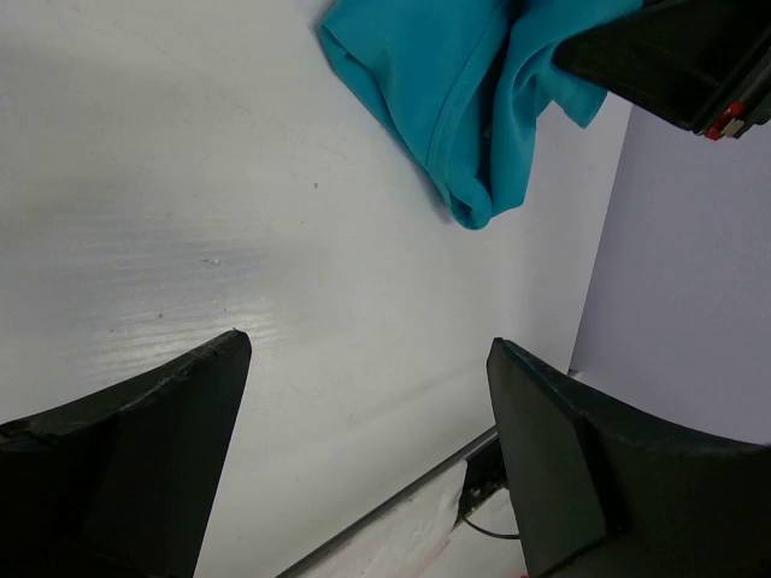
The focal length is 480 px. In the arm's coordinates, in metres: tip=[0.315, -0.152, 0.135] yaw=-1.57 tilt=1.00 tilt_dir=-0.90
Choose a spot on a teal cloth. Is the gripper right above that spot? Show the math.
Teal cloth: pixel (429, 65)
Going straight down, the gripper lands at: (174, 275)
Gap right in the picture: about 0.154 m
Gap up in the picture: about 0.102 m
Picture right, in the arm's axes = (cos(yaw), sin(yaw)) = (cos(-1.57), sin(-1.57)) = (0.001, -1.000)
Picture up, in the arm's axes = (-sin(yaw), cos(yaw)) = (1.000, 0.001)
Move = gap right * picture right + gap up * picture up = 0.154 * (0.001, -1.000) + 0.102 * (1.000, 0.001) = (0.102, -0.154) m
Goal = tip + move = (0.315, -0.152) + (0.102, -0.154) = (0.417, -0.306) m
Distance to move = sqrt(0.102^2 + (-0.154)^2) = 0.185 m
Lined up (within 0.02 m)? 0.185 >= 0.02, so no
